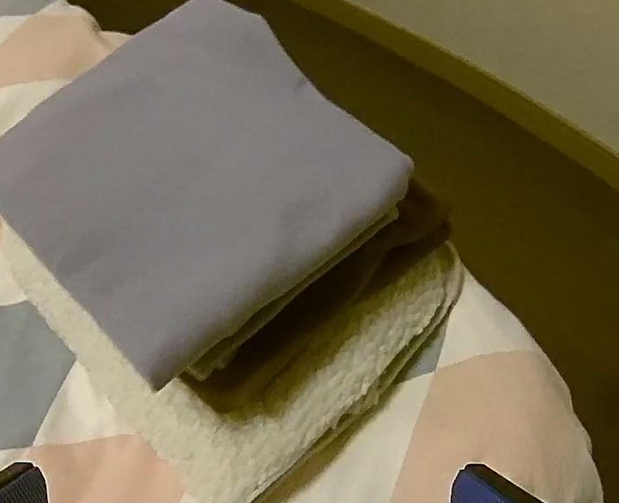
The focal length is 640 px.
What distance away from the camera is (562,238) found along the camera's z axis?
1204 mm

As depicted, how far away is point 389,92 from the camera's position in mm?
1454

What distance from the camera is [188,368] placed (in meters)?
0.306

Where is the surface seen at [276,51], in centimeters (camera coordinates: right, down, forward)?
(-1.9, -12.6, 39.0)

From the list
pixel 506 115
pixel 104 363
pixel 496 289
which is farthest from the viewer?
pixel 506 115

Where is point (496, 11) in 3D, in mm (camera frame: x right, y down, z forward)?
(395, -506, 1243)

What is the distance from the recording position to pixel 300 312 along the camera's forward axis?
34.2cm

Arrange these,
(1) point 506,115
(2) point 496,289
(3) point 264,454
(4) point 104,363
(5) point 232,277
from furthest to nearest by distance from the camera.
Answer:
(1) point 506,115 → (2) point 496,289 → (4) point 104,363 → (3) point 264,454 → (5) point 232,277

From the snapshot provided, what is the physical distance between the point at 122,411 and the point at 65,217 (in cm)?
13.0

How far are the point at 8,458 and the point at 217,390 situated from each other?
0.573 ft

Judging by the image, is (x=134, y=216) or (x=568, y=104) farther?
(x=568, y=104)

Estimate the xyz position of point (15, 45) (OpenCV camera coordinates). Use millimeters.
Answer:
(-294, -220, 587)

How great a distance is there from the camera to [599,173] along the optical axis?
128.9 cm

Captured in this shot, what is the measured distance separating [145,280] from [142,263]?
0.010 metres

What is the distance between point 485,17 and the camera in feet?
4.188

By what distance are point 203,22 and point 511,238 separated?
0.932m

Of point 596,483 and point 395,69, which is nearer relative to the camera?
point 596,483

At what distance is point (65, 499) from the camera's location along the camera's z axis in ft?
1.226

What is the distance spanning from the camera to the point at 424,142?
4.469 feet

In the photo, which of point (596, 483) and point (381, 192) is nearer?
point (381, 192)

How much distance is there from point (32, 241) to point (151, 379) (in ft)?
0.352

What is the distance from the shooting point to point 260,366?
1.076 ft

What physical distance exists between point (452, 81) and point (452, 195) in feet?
1.108
